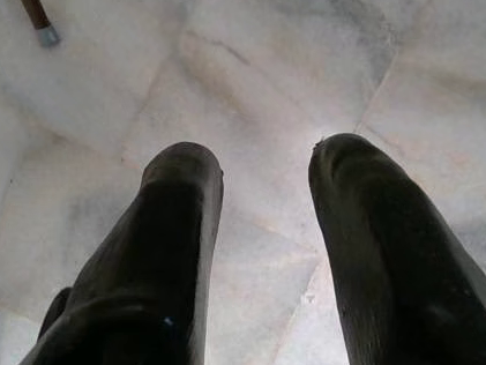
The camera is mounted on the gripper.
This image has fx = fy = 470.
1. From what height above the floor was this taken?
The camera is at 0.653 meters.
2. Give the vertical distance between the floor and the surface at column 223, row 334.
Its height is 0.000 meters.
